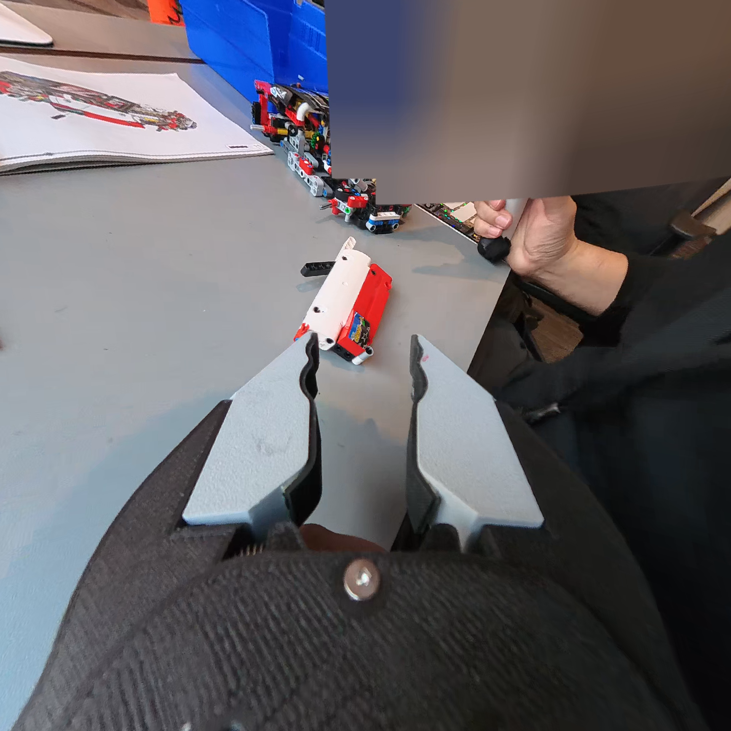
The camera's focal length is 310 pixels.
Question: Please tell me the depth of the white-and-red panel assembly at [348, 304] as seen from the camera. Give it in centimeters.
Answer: 21.9 cm.

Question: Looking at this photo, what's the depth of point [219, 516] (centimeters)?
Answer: 6.3 cm.

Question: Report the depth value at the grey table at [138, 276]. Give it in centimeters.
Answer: 20.3 cm.

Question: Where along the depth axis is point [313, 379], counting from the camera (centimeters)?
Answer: 10.9 cm.

